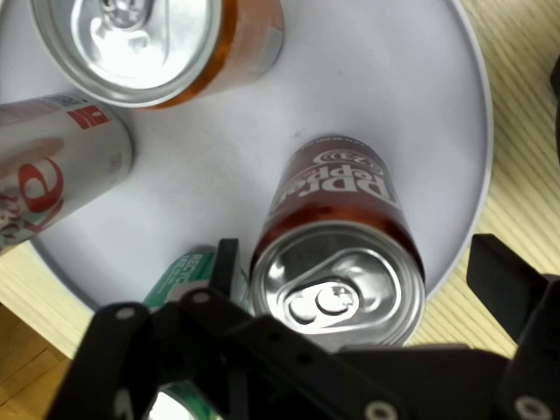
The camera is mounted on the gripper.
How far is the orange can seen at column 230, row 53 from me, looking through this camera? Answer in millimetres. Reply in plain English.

From the viewpoint of this photo, the orange can seen at column 230, row 53 is 120 millimetres away.

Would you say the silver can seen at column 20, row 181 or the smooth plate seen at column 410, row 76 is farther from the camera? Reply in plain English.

Between the silver can seen at column 20, row 181 and the smooth plate seen at column 410, row 76, the greater distance from the camera belongs to the smooth plate.

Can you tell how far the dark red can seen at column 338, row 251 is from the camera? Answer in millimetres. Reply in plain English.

The dark red can seen at column 338, row 251 sits 134 millimetres from the camera.

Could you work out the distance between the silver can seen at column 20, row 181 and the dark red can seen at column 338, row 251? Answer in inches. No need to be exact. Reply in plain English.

Measured in 3D, the distance from the silver can seen at column 20, row 181 to the dark red can seen at column 338, row 251 is 5 inches.

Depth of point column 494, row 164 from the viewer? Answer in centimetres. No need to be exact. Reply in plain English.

Point column 494, row 164 has a depth from the camera of 21 centimetres.

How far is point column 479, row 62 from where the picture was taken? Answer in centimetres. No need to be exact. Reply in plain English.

Point column 479, row 62 has a depth from the camera of 18 centimetres.

